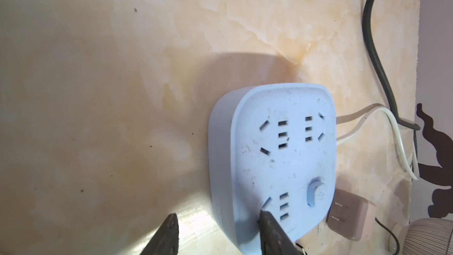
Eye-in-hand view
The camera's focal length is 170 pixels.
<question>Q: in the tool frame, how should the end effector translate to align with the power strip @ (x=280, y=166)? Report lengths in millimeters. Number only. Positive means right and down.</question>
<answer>[39, -21]</answer>
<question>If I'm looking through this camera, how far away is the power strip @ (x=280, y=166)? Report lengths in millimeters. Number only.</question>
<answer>105</answer>
